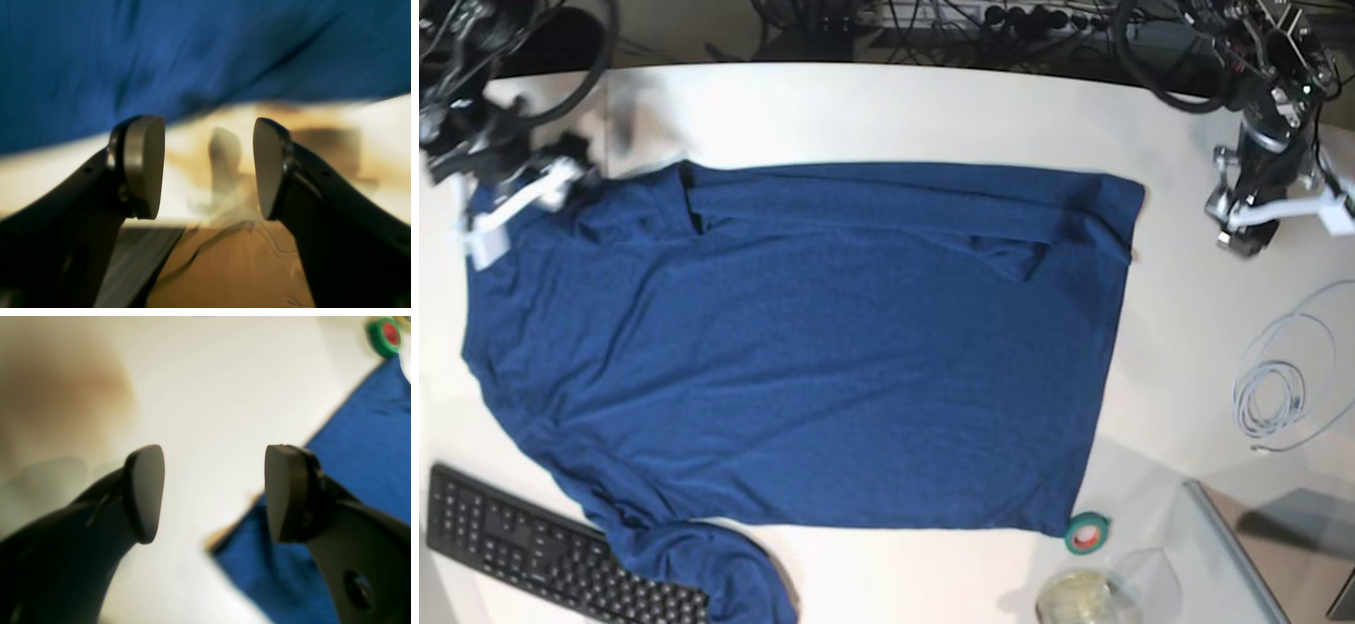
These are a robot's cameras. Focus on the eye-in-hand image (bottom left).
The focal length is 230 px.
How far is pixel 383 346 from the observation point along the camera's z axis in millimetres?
311

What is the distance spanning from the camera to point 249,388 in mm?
247

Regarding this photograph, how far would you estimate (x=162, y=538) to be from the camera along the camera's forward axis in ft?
0.661

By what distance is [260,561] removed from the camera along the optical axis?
8.58 inches

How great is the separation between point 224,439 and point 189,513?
0.259 feet

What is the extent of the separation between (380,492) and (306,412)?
0.141 meters

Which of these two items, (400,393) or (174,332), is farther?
(400,393)

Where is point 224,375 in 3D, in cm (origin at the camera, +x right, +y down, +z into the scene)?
(1.9, -9.8, 24.1)

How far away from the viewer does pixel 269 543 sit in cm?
22.4

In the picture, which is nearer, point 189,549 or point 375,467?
point 189,549

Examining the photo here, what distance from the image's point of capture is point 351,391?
11.35 inches

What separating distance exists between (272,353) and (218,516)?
7.65 inches

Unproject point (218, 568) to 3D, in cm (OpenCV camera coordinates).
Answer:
(1.2, 9.0, 21.0)

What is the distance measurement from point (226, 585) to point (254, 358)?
236 mm

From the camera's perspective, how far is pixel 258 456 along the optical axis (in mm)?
237

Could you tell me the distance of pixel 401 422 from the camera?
1.017 feet

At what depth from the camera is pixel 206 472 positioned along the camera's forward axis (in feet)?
0.722

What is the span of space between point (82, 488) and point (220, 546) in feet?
0.414

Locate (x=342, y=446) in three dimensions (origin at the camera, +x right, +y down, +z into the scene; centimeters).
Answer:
(16.6, -2.9, 27.0)

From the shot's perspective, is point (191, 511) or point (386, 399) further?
point (386, 399)

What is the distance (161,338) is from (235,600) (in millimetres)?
257
